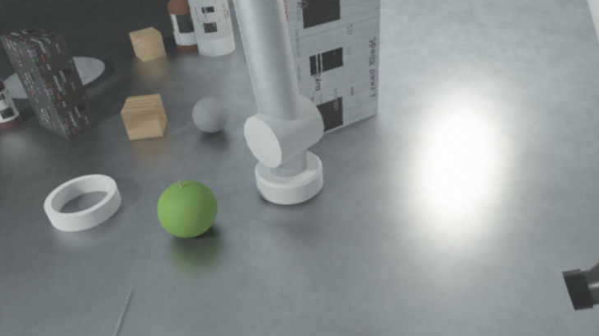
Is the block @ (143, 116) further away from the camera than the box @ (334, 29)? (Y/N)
Y.
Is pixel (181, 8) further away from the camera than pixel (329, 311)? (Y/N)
Y.
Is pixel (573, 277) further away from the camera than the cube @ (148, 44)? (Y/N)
N.
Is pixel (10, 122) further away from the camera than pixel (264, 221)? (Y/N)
Y.
